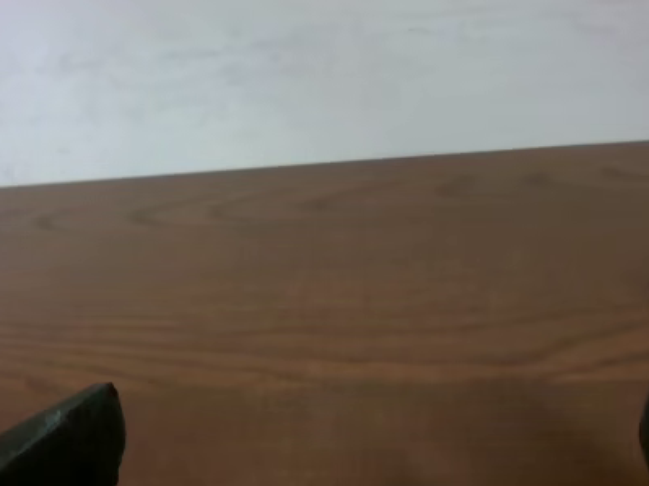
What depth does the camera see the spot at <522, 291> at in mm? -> 371 mm
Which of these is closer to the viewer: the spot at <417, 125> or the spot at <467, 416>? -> the spot at <467, 416>
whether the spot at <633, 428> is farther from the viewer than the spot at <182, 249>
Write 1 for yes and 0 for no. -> 0
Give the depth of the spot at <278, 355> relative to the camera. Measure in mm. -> 362 mm
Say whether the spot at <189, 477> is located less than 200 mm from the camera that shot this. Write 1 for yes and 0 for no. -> 0
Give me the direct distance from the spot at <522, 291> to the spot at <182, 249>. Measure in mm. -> 307 mm
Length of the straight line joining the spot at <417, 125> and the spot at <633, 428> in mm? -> 394 mm
